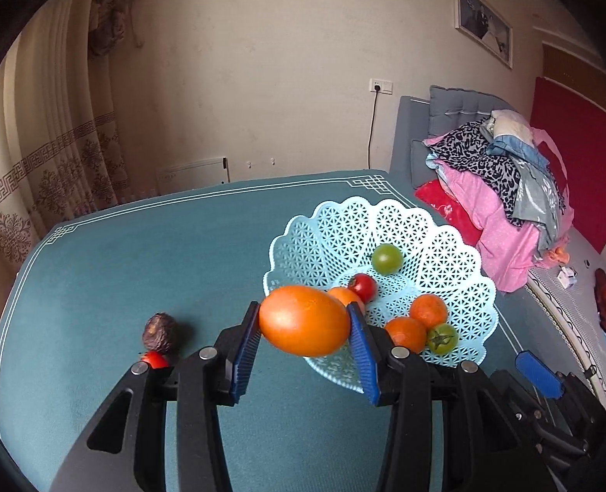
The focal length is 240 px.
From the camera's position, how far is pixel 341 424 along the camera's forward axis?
144 mm

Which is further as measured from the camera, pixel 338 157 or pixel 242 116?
pixel 338 157

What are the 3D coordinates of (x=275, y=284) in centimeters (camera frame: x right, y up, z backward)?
(-2.2, -3.1, -19.0)

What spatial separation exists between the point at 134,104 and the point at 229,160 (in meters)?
0.665

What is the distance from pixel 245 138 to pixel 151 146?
539mm

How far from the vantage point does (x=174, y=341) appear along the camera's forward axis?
0.556 ft

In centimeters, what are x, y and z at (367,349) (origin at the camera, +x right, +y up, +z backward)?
(2.4, -3.9, -8.1)

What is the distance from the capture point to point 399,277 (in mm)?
251

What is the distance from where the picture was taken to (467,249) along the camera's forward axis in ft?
0.692

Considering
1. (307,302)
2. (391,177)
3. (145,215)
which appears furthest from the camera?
(391,177)

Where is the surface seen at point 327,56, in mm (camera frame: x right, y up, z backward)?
(136, 1057, -1008)

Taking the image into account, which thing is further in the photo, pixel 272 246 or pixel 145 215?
pixel 145 215

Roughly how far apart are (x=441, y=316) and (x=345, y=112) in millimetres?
1402

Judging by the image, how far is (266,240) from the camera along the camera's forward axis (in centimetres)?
30.4

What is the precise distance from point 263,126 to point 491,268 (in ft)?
4.596

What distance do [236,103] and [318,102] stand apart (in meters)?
0.458

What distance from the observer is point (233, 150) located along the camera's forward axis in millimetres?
1217

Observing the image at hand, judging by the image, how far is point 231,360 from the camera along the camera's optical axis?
7.4 centimetres

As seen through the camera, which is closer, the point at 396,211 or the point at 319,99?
the point at 396,211

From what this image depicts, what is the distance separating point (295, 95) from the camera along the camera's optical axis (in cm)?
112.0

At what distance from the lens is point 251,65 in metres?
0.941

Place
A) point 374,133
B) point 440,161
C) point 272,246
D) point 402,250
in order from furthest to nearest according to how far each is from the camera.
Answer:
point 374,133 > point 440,161 > point 402,250 > point 272,246

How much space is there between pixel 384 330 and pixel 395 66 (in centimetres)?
166.5
